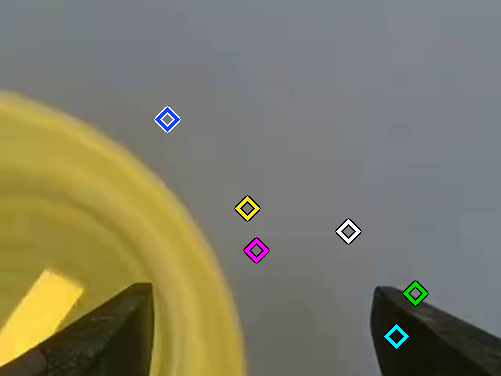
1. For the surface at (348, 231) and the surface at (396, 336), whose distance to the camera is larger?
It would be the surface at (348, 231).
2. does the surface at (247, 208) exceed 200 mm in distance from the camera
No.
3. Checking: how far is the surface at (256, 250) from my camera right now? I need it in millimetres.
150 mm, roughly.
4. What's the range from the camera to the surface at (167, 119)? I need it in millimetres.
I'd say 151 mm.
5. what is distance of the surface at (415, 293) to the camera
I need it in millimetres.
I'd estimate 156 mm.
